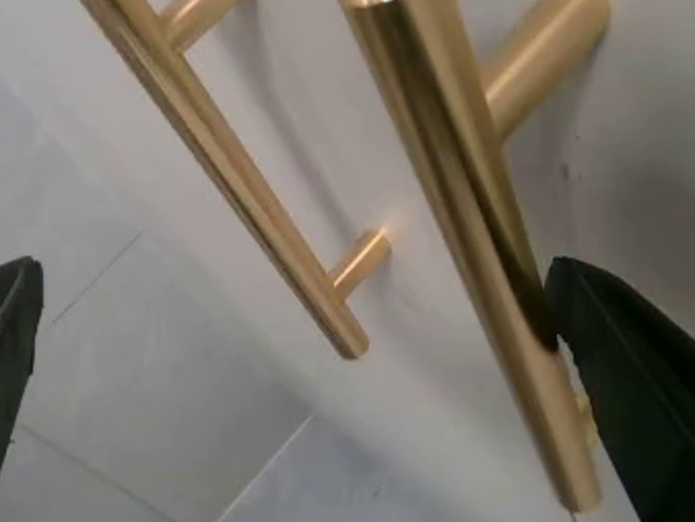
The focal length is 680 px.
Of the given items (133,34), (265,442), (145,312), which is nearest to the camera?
(133,34)

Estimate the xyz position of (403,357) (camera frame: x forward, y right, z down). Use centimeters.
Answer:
(32.6, 2.5, 4.6)

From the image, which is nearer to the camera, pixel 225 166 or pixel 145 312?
pixel 225 166

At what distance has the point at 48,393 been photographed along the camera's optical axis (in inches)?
24.26

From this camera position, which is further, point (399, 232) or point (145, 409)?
point (145, 409)

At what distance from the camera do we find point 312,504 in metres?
0.819

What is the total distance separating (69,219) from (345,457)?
18.18 inches

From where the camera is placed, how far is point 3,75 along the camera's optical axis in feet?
1.577

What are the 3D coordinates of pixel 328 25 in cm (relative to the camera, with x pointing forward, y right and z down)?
(15.6, -0.5, -5.3)

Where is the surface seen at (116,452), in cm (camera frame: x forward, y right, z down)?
(69.8, -24.9, 20.8)

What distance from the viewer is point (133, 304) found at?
2.094 ft

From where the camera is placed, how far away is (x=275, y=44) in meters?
0.176

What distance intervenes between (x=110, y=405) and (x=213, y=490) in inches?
8.48

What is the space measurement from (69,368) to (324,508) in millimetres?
364

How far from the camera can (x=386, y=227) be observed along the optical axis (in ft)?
0.712

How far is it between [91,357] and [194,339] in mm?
115

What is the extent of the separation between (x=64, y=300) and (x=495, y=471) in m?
0.406

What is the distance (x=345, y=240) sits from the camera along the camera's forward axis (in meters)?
0.250

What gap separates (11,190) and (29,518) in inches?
14.25

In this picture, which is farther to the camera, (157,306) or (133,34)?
(157,306)

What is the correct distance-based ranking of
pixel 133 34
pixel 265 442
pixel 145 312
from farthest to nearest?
pixel 265 442
pixel 145 312
pixel 133 34

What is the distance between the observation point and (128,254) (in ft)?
2.009

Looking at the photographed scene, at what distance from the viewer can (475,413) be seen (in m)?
0.317
